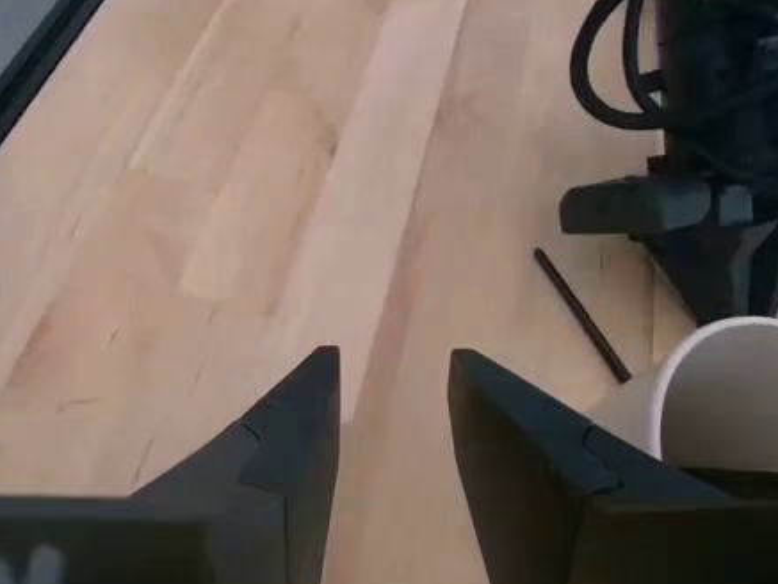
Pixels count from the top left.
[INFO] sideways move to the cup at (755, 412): 0.112 m right
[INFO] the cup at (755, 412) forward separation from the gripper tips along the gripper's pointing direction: 0.054 m
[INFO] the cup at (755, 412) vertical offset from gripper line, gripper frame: 0.034 m down
